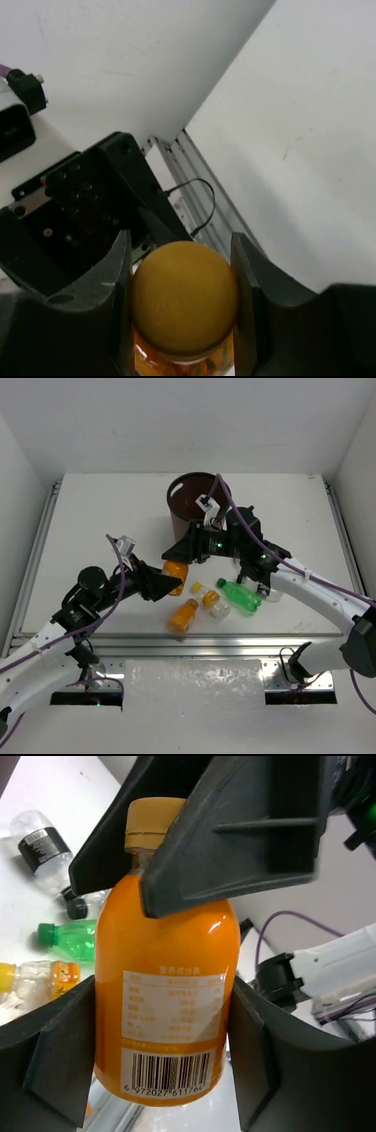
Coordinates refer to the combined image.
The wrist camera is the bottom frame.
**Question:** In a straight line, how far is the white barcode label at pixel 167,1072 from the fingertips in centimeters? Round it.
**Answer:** 5 cm in a straight line.

